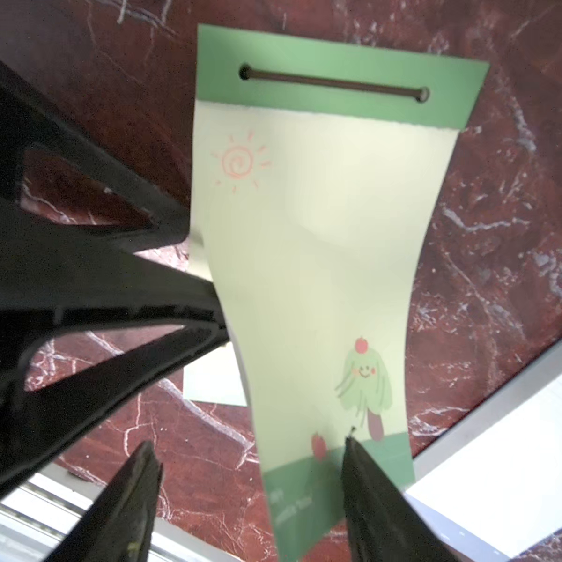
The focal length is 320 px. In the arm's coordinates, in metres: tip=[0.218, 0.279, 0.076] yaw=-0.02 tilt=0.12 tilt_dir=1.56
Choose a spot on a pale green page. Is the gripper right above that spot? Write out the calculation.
Pale green page: at (315, 190)
Spot straight below the gripper: (249, 335)
Gap right in the picture: about 0.026 m
Gap up in the picture: about 0.068 m
Picture right, in the arm's axes = (cos(yaw), sin(yaw)) = (cos(-0.02), sin(-0.02)) = (1.000, -0.020)
Picture up, in the arm's axes = (-sin(yaw), cos(yaw)) = (0.020, 1.000)
Move = gap right * picture right + gap up * picture up = 0.026 * (1.000, -0.020) + 0.068 * (0.020, 1.000) = (0.027, 0.067) m
New position = tip + move = (0.218, 0.279) + (0.027, 0.067) = (0.245, 0.346) m
Distance to move = sqrt(0.027^2 + 0.067^2) = 0.072 m
Lined up (within 0.02 m)? 0.072 >= 0.02, so no
